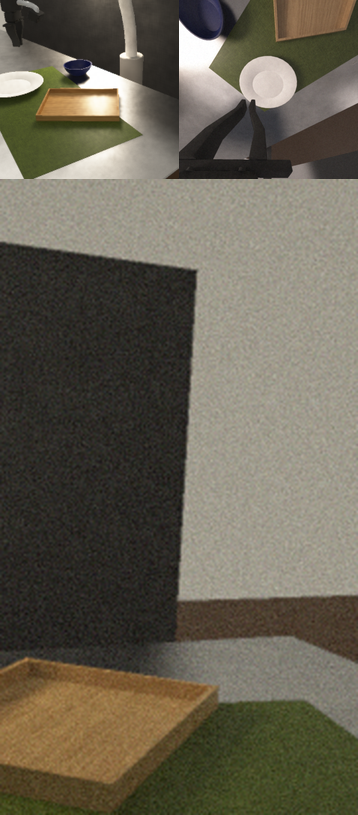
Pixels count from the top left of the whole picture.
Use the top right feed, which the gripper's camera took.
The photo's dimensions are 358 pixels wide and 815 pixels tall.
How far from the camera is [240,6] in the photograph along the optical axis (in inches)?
5.79

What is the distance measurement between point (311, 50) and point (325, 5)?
85 mm

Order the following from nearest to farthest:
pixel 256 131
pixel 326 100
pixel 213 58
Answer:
1. pixel 256 131
2. pixel 213 58
3. pixel 326 100

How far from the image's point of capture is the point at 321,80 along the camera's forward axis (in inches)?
8.93

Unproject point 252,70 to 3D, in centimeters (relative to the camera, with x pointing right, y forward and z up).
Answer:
(-5.2, 20.6, 6.1)

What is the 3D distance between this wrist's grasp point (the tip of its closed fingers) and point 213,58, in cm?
20.6

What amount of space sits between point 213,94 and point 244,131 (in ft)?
0.956

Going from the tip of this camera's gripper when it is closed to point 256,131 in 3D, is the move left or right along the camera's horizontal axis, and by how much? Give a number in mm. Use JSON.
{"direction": "right", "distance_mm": 23}

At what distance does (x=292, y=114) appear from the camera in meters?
0.319

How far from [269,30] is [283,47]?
54 millimetres

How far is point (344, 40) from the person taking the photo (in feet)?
0.558

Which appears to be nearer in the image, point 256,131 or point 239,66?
point 256,131

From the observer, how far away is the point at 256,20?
0.513ft

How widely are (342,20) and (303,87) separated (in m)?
0.182

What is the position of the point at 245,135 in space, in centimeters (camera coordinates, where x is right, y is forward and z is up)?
(-15.8, 43.4, -30.9)

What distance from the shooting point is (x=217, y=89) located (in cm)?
26.1

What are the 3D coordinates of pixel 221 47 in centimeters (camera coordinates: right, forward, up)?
(-13.7, 18.7, 12.3)

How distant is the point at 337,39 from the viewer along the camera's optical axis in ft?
0.554

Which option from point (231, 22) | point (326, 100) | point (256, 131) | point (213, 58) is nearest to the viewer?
point (256, 131)

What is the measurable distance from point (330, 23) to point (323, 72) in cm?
12.2

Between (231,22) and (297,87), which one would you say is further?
(297,87)

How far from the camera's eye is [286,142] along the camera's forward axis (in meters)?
2.259

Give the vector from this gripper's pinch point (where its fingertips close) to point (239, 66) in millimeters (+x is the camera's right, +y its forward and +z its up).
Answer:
(-61, 95, 103)

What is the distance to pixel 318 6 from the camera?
141mm

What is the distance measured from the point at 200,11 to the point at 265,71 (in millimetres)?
201

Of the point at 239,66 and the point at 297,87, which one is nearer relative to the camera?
the point at 239,66
